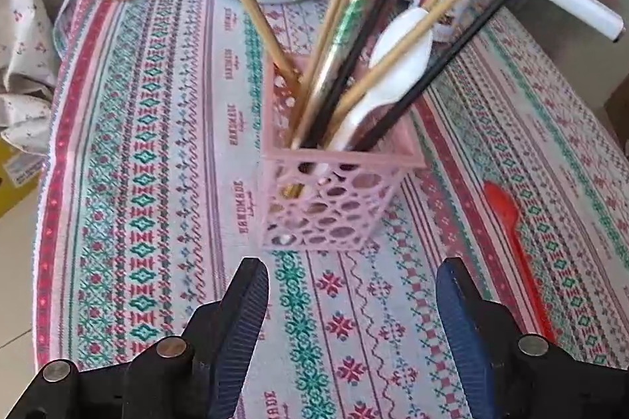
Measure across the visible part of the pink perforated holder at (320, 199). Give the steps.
Actual span ≈ 7.8 cm
Edges: (261, 153), (424, 160)
Span in the image = √((424 - 261)² + (160 - 153)²) = 163 px
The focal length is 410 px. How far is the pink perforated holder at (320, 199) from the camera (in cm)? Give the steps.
Depth = focal length · actual span / span in the image = 410 · 7.8 / 163 = 19.6 cm
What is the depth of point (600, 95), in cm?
123.6
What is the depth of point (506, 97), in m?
0.440
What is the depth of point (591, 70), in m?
1.337
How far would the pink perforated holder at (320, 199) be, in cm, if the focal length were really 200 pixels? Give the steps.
Depth = focal length · actual span / span in the image = 200 · 7.8 / 163 = 9.6 cm
